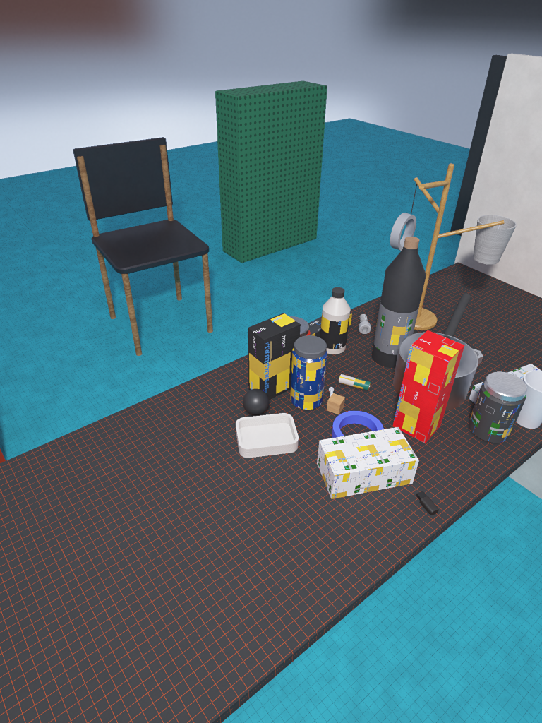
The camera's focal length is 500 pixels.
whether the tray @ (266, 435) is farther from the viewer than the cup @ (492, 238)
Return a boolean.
false
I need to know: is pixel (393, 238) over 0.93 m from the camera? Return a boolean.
true
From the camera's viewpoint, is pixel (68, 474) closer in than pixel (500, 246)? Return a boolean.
true
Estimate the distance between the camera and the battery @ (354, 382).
Somewhere near 1.148 m.
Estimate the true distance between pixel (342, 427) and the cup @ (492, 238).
About 0.613 m, straight-line.
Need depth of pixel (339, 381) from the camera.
About 1.161 m from the camera.
